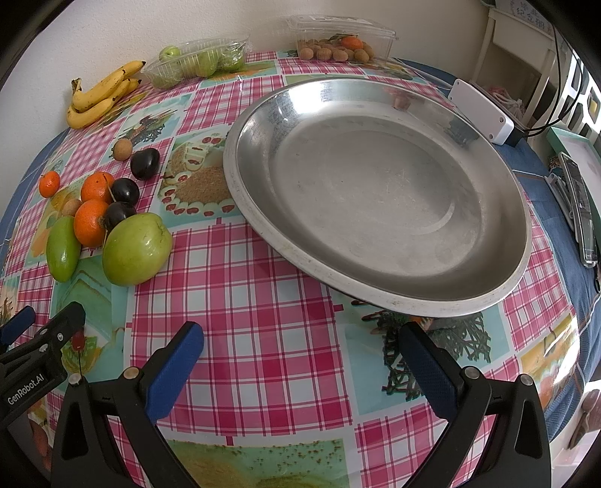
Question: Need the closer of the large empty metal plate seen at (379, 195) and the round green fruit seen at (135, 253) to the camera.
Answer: the round green fruit

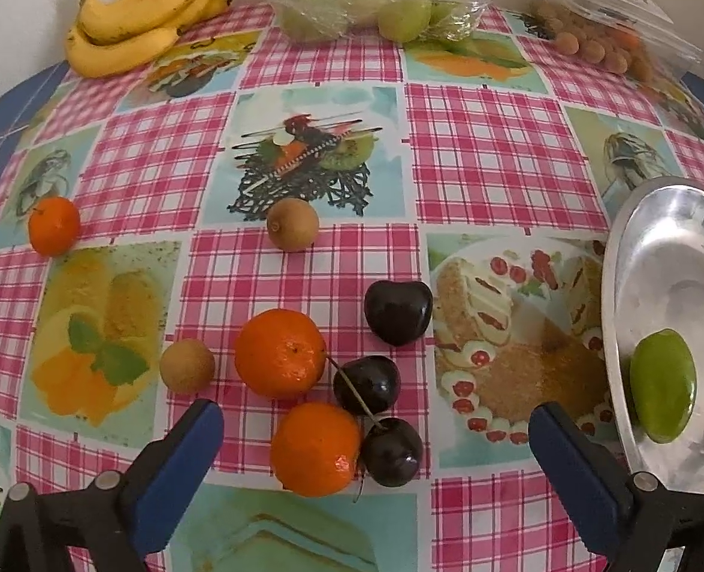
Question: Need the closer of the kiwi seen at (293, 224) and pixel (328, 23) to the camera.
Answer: the kiwi seen at (293, 224)

